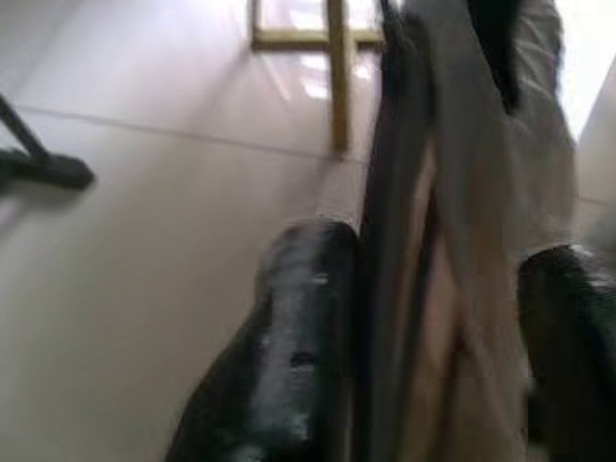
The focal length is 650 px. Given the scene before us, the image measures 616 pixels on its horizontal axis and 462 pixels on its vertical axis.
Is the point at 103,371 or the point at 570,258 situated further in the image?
the point at 103,371

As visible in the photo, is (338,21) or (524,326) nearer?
(524,326)

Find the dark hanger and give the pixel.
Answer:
(391, 216)

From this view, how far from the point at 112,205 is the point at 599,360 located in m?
0.952

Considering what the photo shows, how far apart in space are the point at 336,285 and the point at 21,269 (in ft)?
3.102

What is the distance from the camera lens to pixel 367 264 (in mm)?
95

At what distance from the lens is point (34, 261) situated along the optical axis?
94.0cm

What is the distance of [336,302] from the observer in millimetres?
78

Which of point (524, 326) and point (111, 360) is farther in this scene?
point (111, 360)

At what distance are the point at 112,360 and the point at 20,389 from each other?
0.121 metres

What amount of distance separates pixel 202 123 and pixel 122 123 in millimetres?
130

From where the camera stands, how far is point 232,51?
1.089 meters

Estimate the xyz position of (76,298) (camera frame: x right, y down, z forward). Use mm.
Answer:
(-310, 90, 909)

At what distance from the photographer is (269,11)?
45.07 inches

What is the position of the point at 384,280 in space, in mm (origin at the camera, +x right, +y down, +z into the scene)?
(12, 7, 96)

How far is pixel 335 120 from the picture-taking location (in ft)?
3.083

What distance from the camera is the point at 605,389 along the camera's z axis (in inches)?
2.53

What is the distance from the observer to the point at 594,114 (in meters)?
0.986
